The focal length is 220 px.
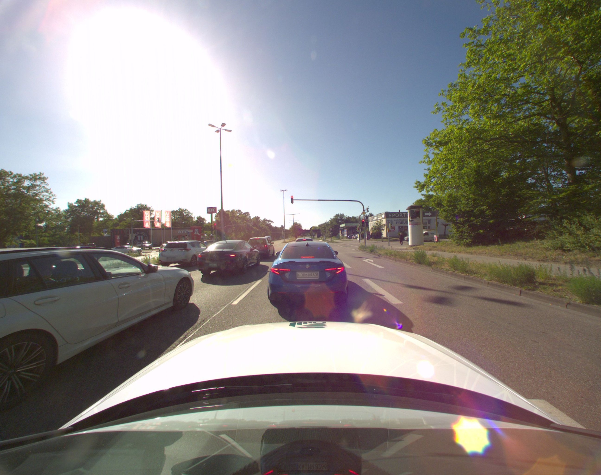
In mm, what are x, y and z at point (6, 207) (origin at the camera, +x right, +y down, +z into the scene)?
(-26388, -2544, 19876)

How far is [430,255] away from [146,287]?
45.3 ft

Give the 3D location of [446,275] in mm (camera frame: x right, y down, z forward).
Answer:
(5476, 1486, 8667)

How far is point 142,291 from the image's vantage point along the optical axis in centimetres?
370

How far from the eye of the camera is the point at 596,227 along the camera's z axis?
8.49m

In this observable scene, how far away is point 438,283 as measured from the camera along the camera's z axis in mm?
7153

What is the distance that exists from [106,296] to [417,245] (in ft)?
69.6

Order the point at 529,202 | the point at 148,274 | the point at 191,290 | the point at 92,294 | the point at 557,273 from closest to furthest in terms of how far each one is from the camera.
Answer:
the point at 92,294 → the point at 148,274 → the point at 191,290 → the point at 557,273 → the point at 529,202

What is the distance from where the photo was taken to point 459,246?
15.6 m

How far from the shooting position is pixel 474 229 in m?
14.5

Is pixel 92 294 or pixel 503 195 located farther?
pixel 503 195

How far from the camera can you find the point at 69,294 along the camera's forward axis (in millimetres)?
2625

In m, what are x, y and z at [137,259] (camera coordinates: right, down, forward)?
(-2.91, 0.40, 3.92)

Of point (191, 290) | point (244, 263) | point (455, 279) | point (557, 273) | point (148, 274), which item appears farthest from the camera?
point (244, 263)

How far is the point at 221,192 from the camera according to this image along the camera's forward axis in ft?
85.4

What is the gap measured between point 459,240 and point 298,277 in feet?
50.4

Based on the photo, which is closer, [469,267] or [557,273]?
[557,273]

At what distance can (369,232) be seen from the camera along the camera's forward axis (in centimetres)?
5542

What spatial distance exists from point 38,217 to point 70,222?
3005 inches

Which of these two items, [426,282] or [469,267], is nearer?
[426,282]

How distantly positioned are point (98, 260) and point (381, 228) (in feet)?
178

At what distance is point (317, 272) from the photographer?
15.4 ft

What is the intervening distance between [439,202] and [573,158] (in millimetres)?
7071
